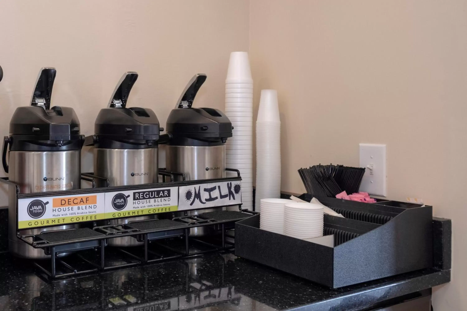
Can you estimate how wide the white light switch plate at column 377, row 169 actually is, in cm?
5.7 cm

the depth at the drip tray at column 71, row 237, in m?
1.436 m

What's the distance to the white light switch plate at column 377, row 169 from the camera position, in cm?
166.1 cm

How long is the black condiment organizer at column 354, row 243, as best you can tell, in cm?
39.2 cm

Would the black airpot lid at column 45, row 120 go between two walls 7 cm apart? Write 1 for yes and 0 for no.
0

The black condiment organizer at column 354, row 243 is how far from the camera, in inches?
53.7 in

